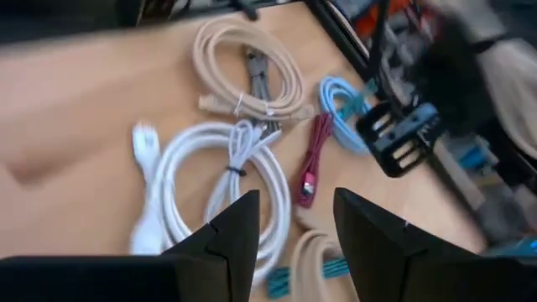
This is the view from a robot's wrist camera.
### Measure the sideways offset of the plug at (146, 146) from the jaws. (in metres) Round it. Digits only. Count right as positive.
-0.11

